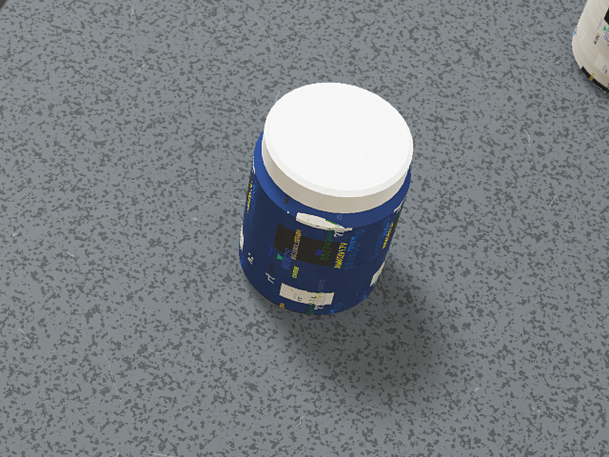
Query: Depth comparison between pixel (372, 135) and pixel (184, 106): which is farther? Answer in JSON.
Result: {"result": "pixel (184, 106)"}
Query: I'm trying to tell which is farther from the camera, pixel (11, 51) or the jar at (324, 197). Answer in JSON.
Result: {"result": "pixel (11, 51)"}
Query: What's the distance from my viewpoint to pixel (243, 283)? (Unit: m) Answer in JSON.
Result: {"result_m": 0.598}
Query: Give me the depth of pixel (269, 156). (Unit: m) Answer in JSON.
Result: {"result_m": 0.529}
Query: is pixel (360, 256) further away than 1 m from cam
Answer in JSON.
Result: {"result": false}
